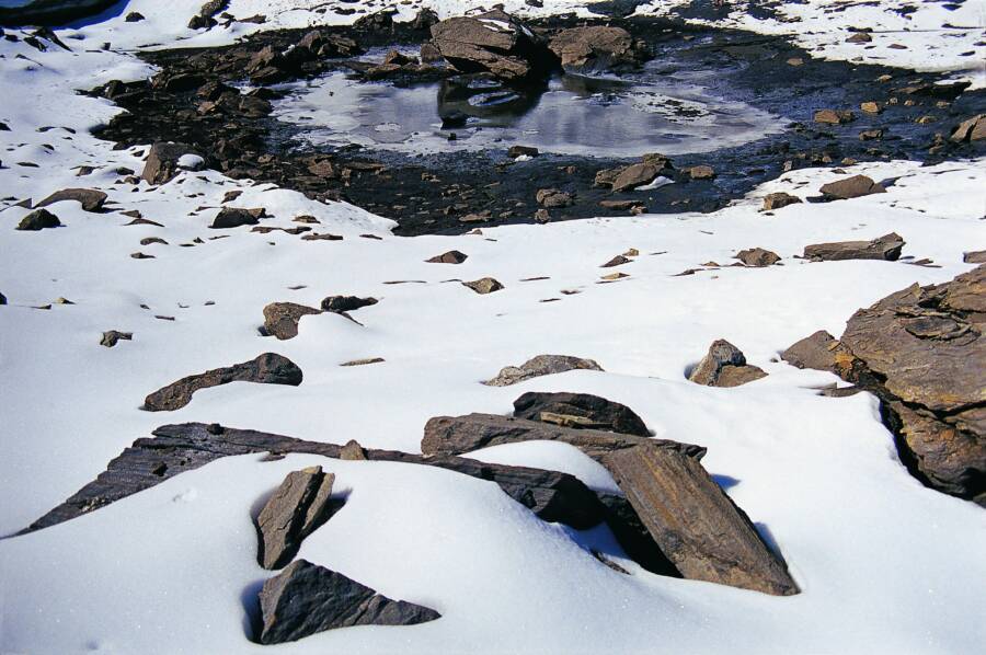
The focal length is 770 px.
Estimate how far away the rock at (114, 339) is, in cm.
646.3
